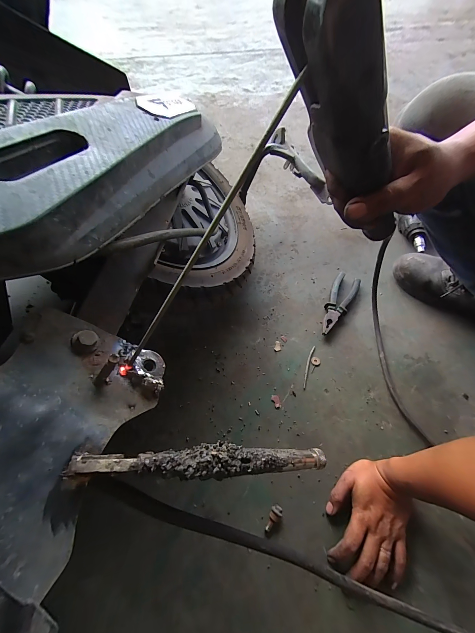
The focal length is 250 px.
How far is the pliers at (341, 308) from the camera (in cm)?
57.1
